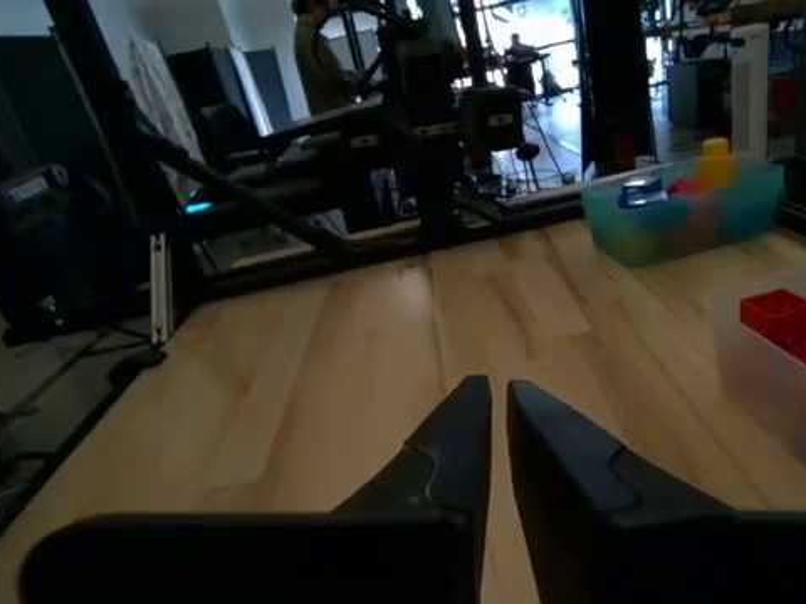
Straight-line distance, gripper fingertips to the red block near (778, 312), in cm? Measured from the fingertips, the red block near (778, 312) is 31.4 cm away.
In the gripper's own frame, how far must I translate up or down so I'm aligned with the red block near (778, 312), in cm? The TCP, moving up or down in the end effector's frame to center on the red block near (778, 312), needs to go 7.2 cm down.
